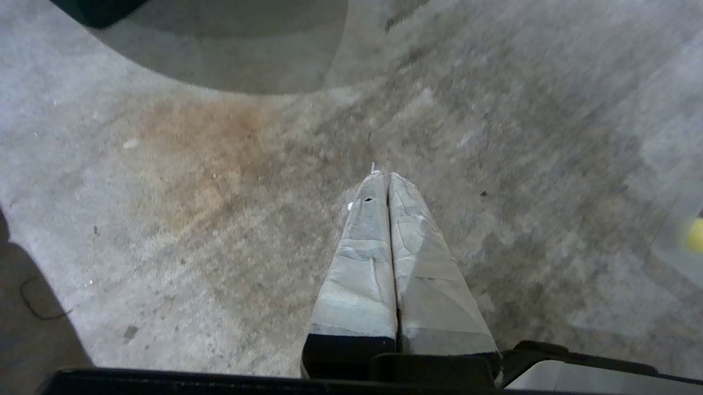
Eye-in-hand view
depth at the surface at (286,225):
0.65 m.
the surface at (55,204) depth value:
0.63 m.
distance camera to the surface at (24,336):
0.57 m.
